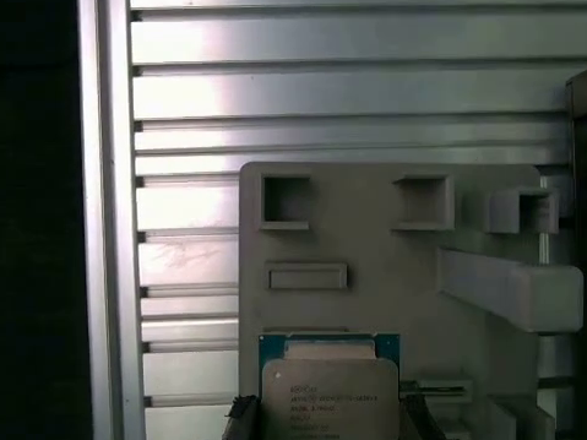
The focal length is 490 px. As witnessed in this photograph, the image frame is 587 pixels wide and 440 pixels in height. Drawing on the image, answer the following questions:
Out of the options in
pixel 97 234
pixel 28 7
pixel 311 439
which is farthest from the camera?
pixel 28 7

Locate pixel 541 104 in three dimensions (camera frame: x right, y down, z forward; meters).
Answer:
(0.182, -0.085, 0.354)

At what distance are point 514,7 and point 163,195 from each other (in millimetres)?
291

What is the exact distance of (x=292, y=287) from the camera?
13.12 inches

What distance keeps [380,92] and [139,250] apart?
20.9cm

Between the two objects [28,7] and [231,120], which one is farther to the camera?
[28,7]

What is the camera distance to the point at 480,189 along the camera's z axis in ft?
1.144

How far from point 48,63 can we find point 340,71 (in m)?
1.051

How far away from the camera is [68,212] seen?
1.166 metres

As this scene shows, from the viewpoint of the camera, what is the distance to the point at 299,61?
1.153 feet

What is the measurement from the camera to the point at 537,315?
0.209 metres

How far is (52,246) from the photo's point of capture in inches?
45.94

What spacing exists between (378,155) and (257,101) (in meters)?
0.095

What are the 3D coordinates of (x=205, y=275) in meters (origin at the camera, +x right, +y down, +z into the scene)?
(-0.063, 0.040, 0.351)

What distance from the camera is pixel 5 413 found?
46.00 inches

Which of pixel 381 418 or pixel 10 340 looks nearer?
pixel 381 418

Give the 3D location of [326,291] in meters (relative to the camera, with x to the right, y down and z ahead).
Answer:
(0.023, 0.050, 0.344)

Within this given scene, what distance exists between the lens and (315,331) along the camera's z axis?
339 millimetres

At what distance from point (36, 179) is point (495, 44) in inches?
44.00

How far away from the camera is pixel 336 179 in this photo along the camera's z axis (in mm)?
346

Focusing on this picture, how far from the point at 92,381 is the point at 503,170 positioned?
1.094ft

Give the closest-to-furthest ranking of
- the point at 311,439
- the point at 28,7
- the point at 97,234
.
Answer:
1. the point at 311,439
2. the point at 97,234
3. the point at 28,7

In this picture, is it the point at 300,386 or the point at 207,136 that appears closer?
the point at 300,386
